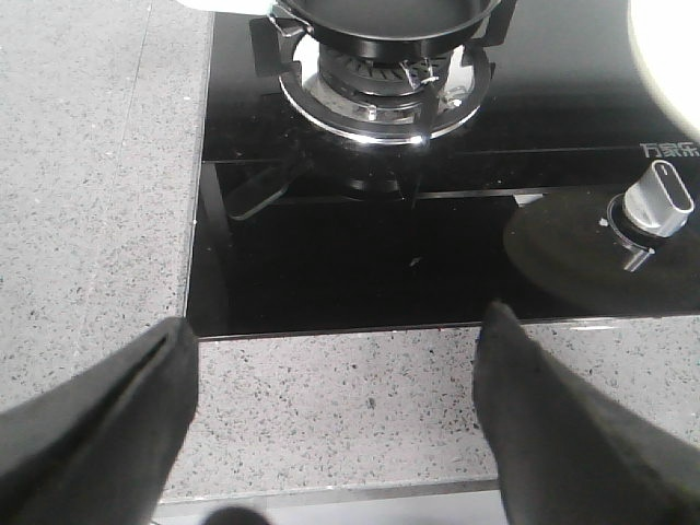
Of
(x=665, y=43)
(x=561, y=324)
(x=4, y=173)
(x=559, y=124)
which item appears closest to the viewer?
(x=665, y=43)

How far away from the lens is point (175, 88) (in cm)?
44.9

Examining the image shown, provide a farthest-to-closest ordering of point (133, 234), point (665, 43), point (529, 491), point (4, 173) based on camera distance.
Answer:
point (4, 173), point (133, 234), point (665, 43), point (529, 491)

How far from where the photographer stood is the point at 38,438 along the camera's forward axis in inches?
2.62

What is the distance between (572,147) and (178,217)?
0.301 m

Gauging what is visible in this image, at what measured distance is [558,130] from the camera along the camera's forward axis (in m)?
0.431

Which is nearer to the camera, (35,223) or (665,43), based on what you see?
(665,43)

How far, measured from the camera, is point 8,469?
0.198 ft

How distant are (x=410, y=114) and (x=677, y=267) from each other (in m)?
0.214

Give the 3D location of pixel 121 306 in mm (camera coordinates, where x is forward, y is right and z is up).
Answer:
(332, -141, -42)

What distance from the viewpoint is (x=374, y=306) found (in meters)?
0.336

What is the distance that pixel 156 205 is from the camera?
378 mm

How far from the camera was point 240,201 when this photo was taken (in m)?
0.380

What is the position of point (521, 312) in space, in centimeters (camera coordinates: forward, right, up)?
(33.8, 10.7, -4.7)

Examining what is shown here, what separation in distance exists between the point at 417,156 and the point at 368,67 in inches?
3.11

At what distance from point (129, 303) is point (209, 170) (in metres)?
0.115

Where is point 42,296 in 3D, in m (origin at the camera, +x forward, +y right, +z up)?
(0.334, -0.191, -0.036)

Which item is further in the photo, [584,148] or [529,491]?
[584,148]

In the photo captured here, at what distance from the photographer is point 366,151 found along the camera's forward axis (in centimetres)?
41.2

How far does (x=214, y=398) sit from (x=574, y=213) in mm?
271

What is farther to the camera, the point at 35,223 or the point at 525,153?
the point at 525,153

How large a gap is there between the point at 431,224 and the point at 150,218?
0.194 metres

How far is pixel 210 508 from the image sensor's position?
26.9cm
